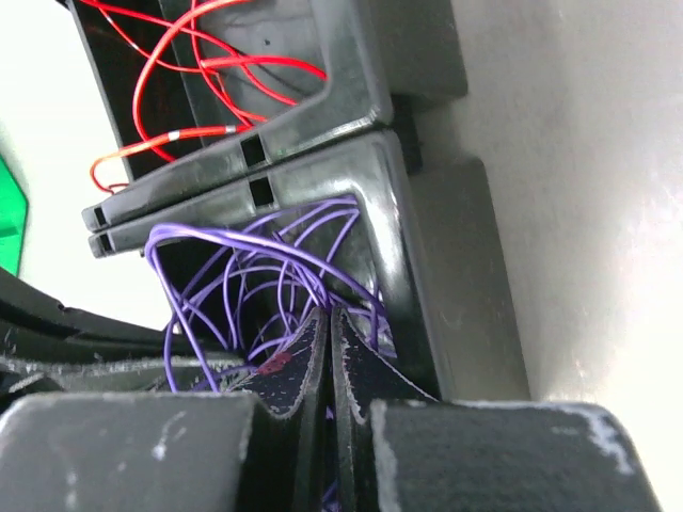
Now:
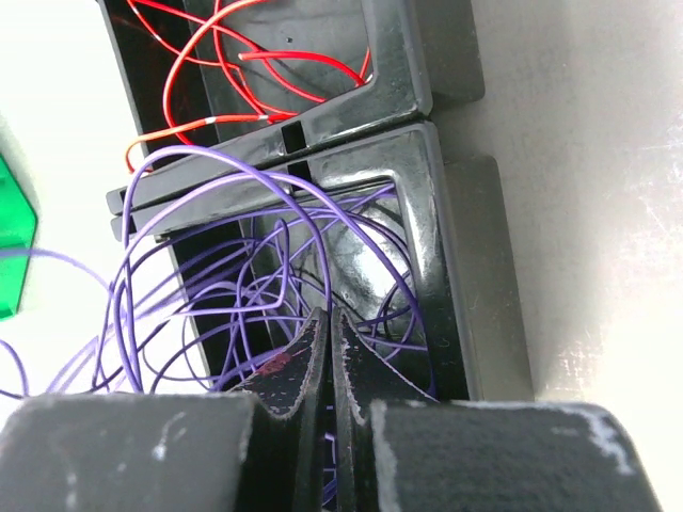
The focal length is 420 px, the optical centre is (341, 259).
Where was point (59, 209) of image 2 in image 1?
[49, 197]
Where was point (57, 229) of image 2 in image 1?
[48, 214]
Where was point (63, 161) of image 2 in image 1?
[50, 148]
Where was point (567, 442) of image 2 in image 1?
on the gripper
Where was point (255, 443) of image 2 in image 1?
on the gripper
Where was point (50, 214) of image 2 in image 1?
[41, 203]
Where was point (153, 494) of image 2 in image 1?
on the gripper
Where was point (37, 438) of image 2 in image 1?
on the gripper
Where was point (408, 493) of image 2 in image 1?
on the gripper
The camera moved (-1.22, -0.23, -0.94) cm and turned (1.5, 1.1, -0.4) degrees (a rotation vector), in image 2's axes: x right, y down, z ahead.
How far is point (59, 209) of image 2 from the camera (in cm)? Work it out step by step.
Match in image 1: (49, 197)
Lens distortion: small
Without the rotation = (49, 197) rotated by (-1.5, -1.1, 0.4) degrees = (38, 205)
Shift in x = 38 − 59 = -21 px
Pixels from centre = 38 − 341 = -303 px
Depth = (focal length × move right − pixels from centre × move ahead) / shift = (420 × (-1.22) − (-303) × (-0.94)) / (-21) = (-512.4 − 284.82) / (-21) = -797.22 / (-21) = 38.0 cm
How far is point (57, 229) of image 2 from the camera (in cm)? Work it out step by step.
Match in image 1: (48, 214)
Lens distortion: small
Without the rotation = (48, 214) rotated by (-1.5, -1.1, 0.4) degrees = (37, 222)
Shift in x = 37 − 57 = -20 px
Pixels from centre = 37 − 341 = -304 px
Depth = (focal length × move right − pixels from centre × move ahead) / shift = (420 × (-1.22) − (-304) × (-0.94)) / (-20) = (-512.4 − 285.76) / (-20) = -798.16 / (-20) = 39.9 cm
